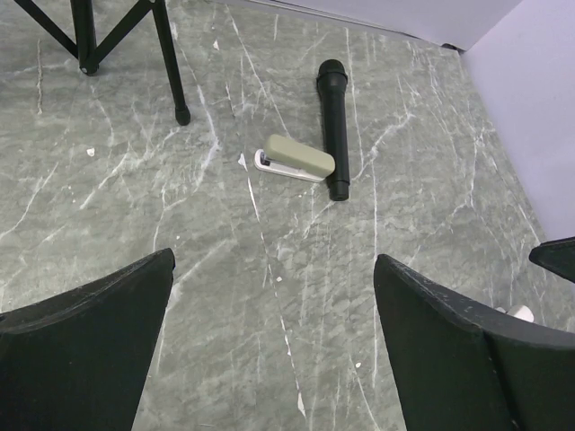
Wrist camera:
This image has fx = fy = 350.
### Determine whether pixel x=154, y=333 is positioned at a distance of less than 10 centimetres from the camera. True or false?
false

### What's the camera depth reading for pixel x=325, y=303? Round it.
~44 centimetres

### Between pixel x=325, y=303 and pixel x=285, y=217, what's the distance? Round it.
~12 centimetres

